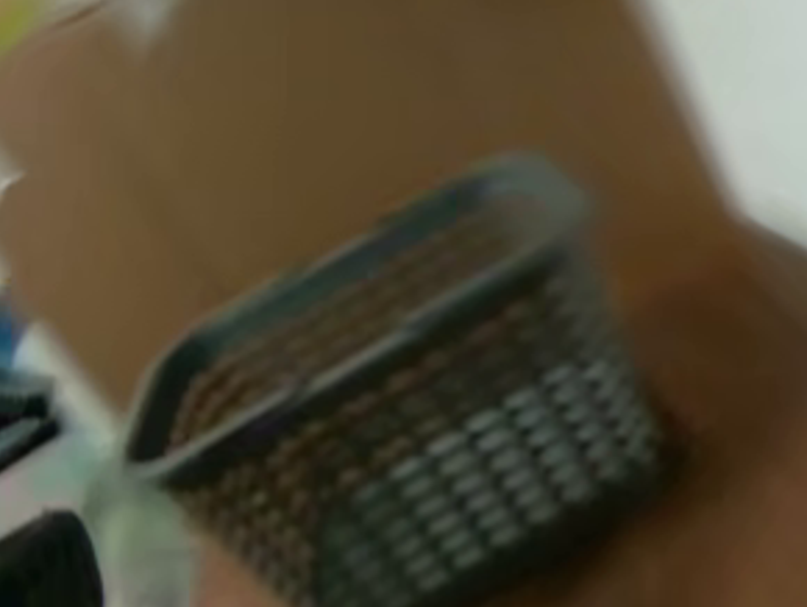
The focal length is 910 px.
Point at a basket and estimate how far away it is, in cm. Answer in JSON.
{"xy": [393, 427], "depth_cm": 69.2}
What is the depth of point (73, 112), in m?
0.967
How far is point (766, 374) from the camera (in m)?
0.873
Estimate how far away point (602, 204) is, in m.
1.132
